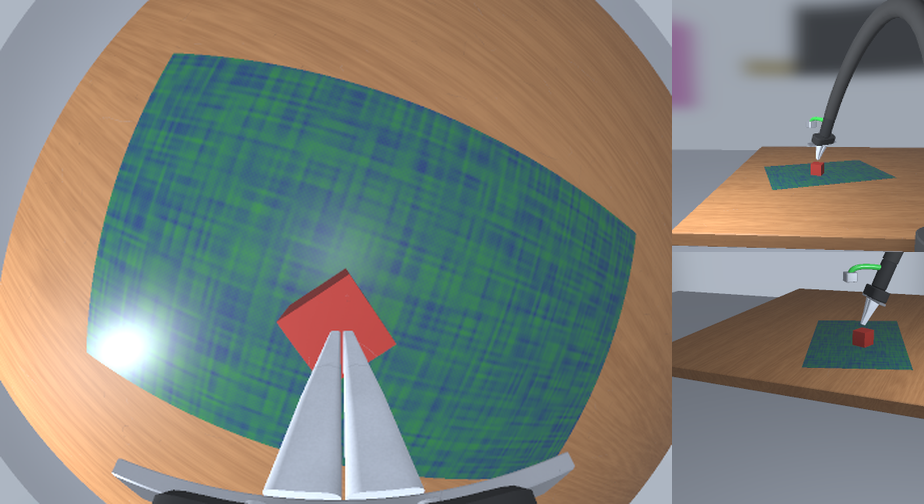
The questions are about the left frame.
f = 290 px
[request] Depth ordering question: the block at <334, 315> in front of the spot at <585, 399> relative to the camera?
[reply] yes
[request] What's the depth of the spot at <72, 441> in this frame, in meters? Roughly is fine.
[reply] Somewhere near 0.17 m.
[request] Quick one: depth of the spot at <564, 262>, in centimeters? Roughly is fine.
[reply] 17 cm or so.
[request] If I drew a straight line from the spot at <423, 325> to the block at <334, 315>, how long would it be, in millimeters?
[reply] About 71 mm apart.
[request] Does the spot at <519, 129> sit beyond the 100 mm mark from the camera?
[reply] yes
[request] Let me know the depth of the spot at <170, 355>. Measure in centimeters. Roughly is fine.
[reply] 17 cm.
